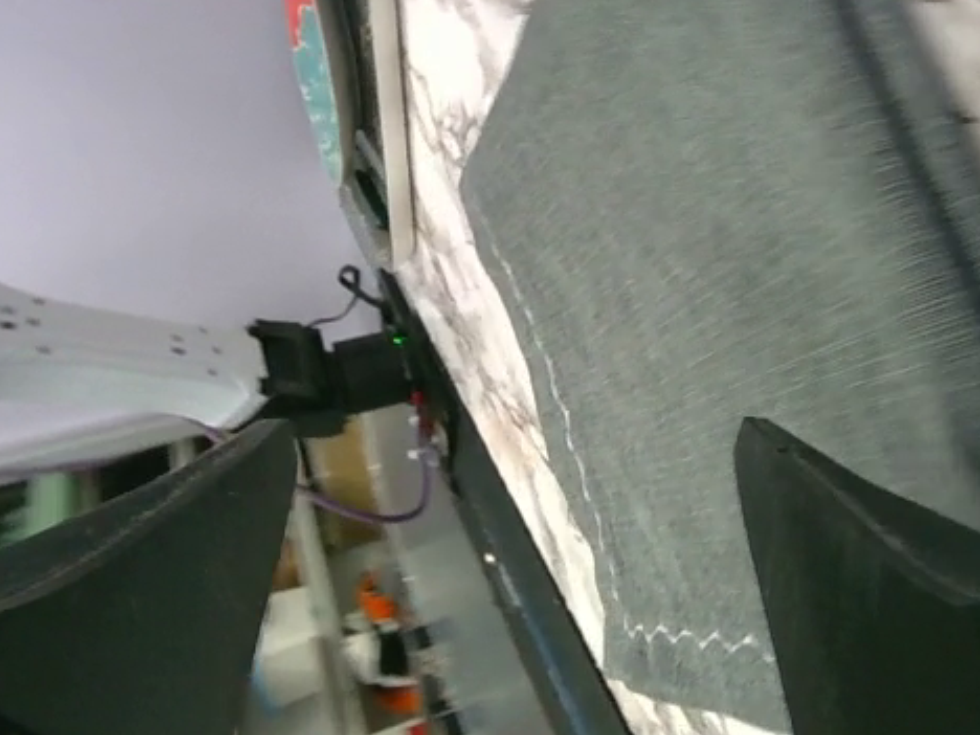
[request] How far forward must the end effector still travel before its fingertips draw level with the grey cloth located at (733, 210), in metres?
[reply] about 0.084m
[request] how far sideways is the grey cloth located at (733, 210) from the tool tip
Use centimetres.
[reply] 5.7cm to the right
